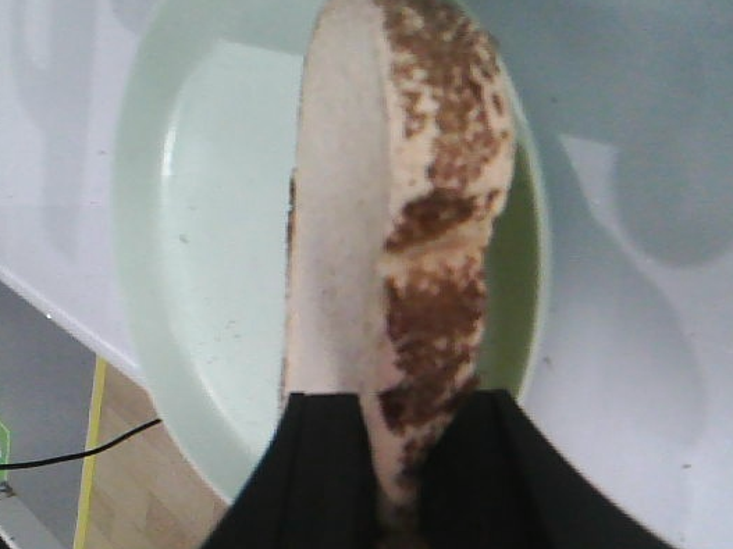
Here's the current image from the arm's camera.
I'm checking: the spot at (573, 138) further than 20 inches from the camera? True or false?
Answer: false
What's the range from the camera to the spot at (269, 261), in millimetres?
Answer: about 239 millimetres
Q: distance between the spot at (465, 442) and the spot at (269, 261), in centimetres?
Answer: about 15.5 centimetres
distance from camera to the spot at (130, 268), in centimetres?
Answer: about 27.2 centimetres
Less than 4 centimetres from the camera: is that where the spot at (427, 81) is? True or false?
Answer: false
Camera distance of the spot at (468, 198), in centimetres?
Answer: about 8.9 centimetres
